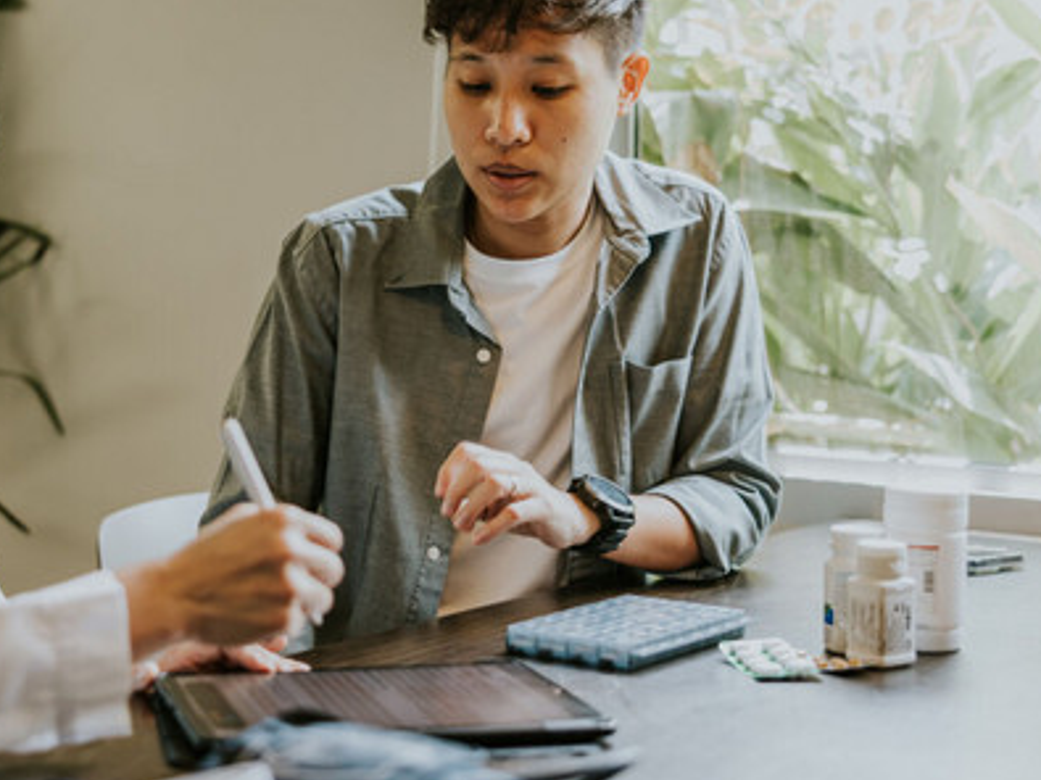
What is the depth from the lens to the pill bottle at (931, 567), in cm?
152.5
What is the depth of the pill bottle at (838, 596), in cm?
151.1
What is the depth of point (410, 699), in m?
1.210
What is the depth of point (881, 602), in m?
1.448
